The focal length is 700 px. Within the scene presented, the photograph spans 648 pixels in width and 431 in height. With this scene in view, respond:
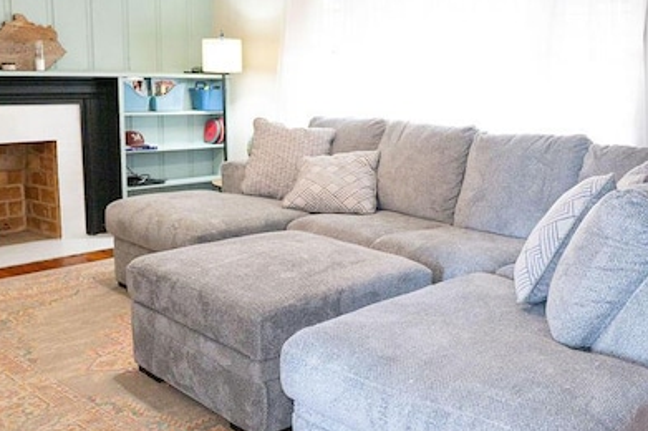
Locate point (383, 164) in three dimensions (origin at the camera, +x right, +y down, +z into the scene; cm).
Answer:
(34, -28, 393)

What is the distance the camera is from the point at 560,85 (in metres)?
3.67

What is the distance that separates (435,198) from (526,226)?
0.57 meters

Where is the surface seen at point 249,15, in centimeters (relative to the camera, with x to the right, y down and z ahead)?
(-58, -156, 553)

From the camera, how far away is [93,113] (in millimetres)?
5090

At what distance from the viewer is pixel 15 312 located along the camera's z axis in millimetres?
3615

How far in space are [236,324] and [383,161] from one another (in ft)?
6.10

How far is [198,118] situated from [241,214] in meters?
2.41

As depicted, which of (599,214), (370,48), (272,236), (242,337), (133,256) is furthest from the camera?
(370,48)

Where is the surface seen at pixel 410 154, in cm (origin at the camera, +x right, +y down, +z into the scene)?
(47, -33, 384)

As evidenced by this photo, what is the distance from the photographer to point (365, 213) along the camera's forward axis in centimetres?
376

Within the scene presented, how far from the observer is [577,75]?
11.8 feet

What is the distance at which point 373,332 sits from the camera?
199cm

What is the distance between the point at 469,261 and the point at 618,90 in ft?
4.26

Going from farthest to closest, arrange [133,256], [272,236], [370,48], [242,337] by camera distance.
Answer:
[370,48] > [133,256] > [272,236] > [242,337]

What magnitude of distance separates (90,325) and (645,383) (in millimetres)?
2601

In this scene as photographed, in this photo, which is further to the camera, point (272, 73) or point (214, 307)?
point (272, 73)

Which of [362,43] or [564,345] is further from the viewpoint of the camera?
[362,43]

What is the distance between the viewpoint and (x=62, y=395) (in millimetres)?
2743

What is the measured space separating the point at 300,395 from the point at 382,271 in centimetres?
78

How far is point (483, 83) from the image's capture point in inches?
159

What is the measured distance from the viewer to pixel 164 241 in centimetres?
353

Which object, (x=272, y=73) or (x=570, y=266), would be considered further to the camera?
(x=272, y=73)
